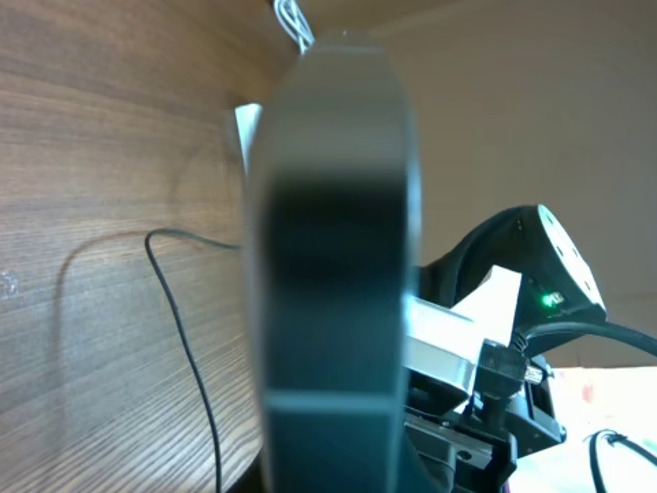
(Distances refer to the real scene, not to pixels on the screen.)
The Euclidean distance from pixel <182, 165> to pixel <107, 414> measures 26 centimeters.
Pixel <182, 165> appears at a camera distance of 49 centimeters.
In camera coordinates, pixel <372, 296> has a depth of 5 centimeters.
The scene depth at pixel <348, 29> is 92 centimeters.
Relative to the camera, pixel <101, 26> sits at a depth of 41 centimeters.
Pixel <555, 297> appears at a camera distance of 20 centimeters.
